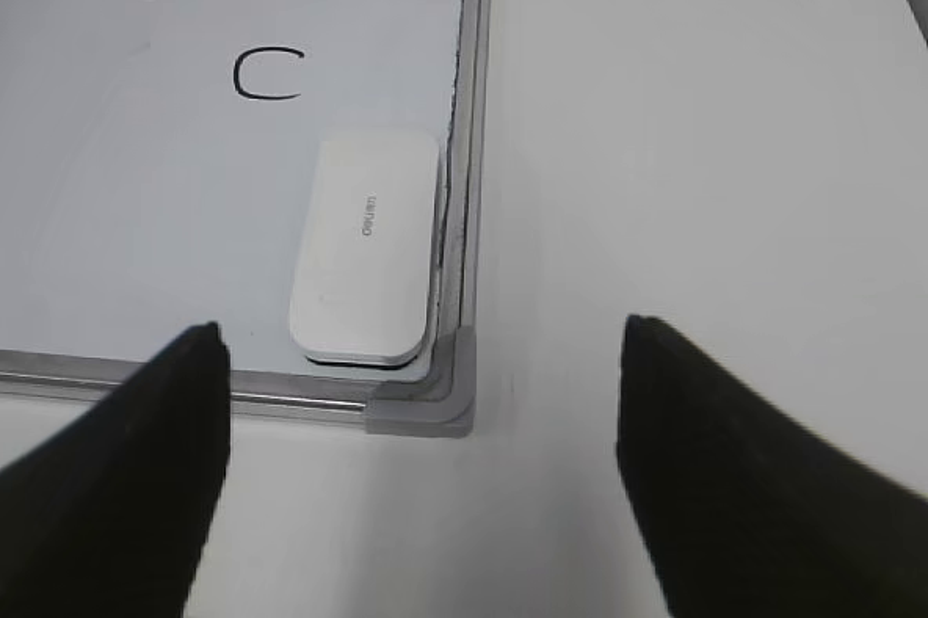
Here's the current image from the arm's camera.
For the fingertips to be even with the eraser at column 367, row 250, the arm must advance 222 mm.
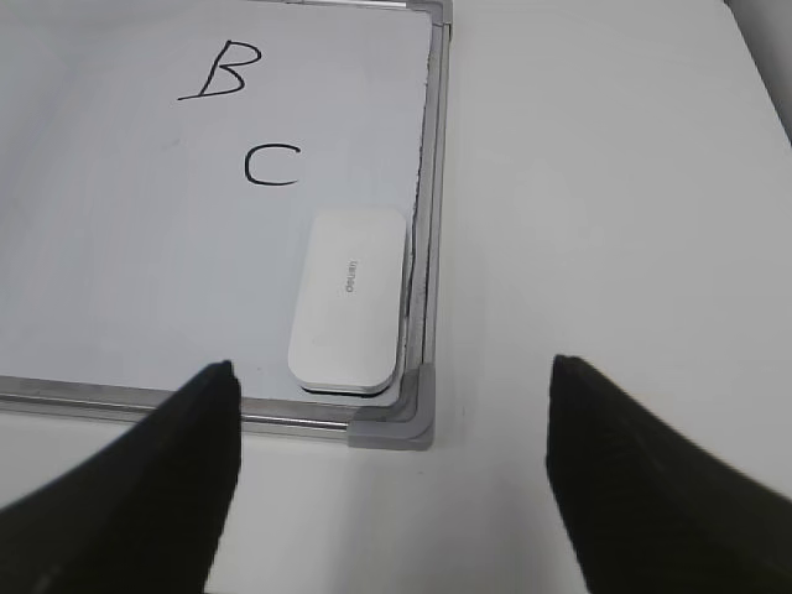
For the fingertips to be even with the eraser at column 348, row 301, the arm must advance 226 mm.
